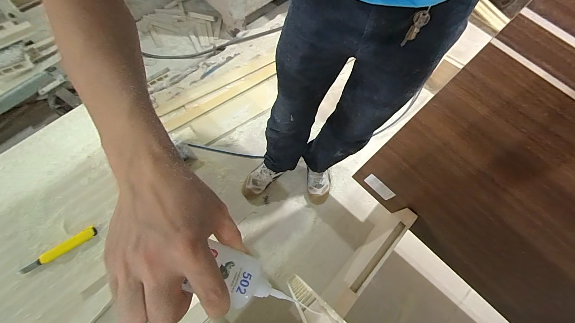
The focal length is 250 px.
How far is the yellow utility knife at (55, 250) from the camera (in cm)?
69.5
